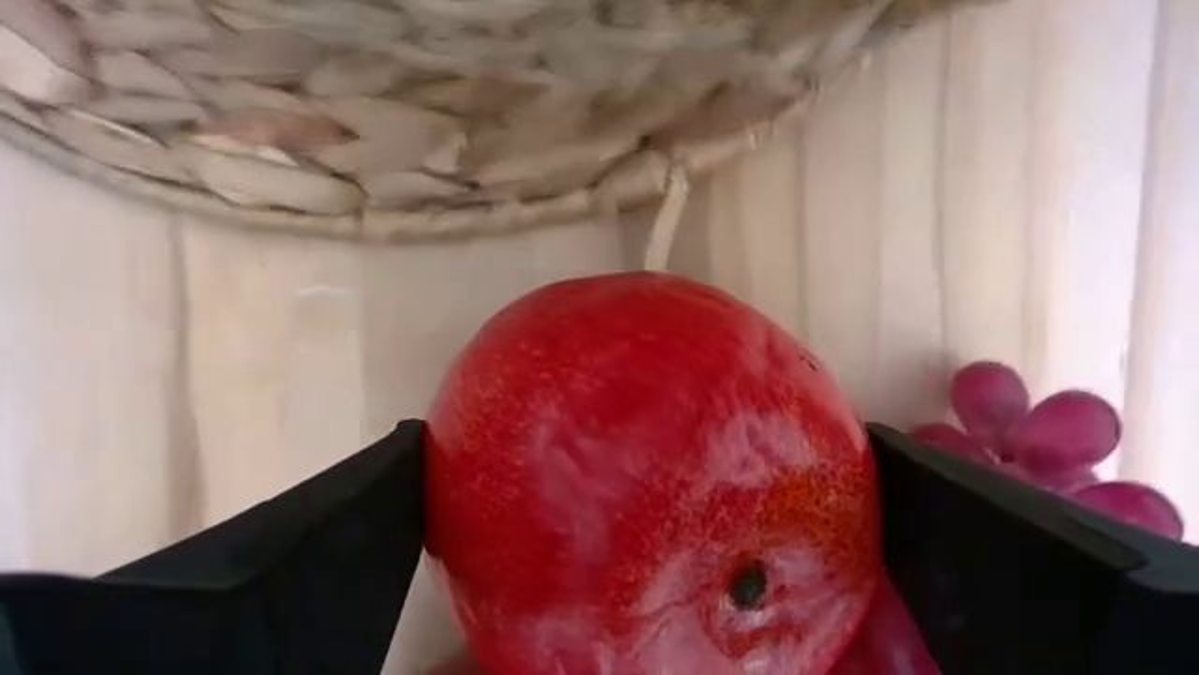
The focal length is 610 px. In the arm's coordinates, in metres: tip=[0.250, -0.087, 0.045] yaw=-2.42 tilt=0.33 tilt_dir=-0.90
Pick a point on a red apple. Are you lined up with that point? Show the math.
Red apple: at (645, 477)
Where the gripper would land: (652, 443)
Error right in the image: about -0.004 m
Error up in the image: about 0.003 m
Image right, in the arm's axes = (cos(yaw), sin(yaw)) = (cos(-2.42), sin(-2.42)) = (-0.751, -0.661)
Image up, in the arm's axes = (-sin(yaw), cos(yaw)) = (0.661, -0.751)
Move = error right * image right + error up * image up = -0.004 * (-0.751, -0.661) + 0.003 * (0.661, -0.751) = (0.005, 0.000) m
Target = tip + move = (0.250, -0.087) + (0.005, 0.000) = (0.255, -0.087) m
Distance to move = sqrt(0.005^2 + 0.000^2) = 0.005 m
Lined up (within 0.02 m)? 0.005 < 0.02, so yes
